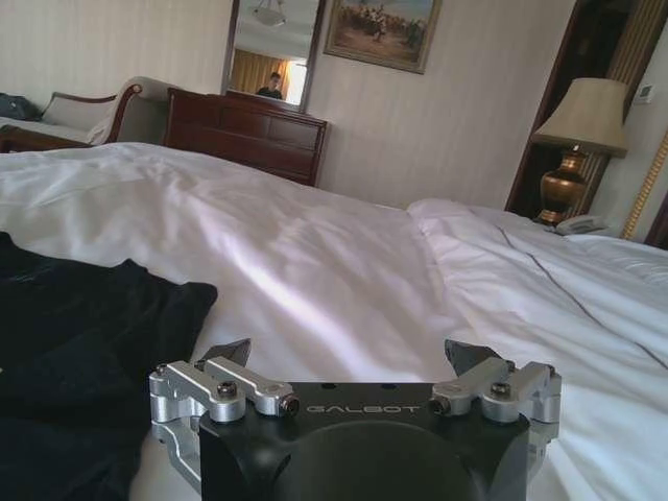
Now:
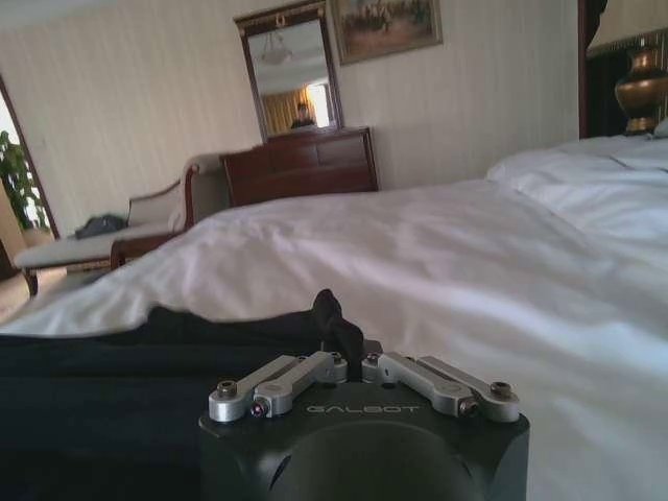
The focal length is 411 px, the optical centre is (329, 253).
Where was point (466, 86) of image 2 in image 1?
[428, 122]
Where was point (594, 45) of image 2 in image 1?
[539, 133]
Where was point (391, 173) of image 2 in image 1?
[333, 175]
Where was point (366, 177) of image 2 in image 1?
[307, 169]
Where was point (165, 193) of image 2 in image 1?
[95, 102]
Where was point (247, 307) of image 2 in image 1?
[88, 242]
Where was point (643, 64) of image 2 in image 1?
[570, 166]
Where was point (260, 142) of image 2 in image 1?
[217, 92]
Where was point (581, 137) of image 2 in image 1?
[506, 208]
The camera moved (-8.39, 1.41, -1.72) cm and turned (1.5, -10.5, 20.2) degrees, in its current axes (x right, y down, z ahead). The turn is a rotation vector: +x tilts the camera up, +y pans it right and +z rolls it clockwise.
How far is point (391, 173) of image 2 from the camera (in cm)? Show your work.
Same point in image 1: (333, 175)
Lens distortion: small
With the camera's turn undone = (333, 175) rotated by (-1.5, 10.5, -20.2) degrees = (382, 175)
Shift in x = 382 - 391 = -9 px, too small to triangulate
Depth ~ 340.9 cm
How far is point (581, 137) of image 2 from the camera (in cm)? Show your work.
Same point in image 1: (506, 208)
Lens distortion: small
With the camera's turn undone = (506, 208) rotated by (-1.5, 10.5, -20.2) degrees = (573, 137)
Shift in x = 573 - 581 = -8 px, too small to triangulate
Depth ~ 300.1 cm
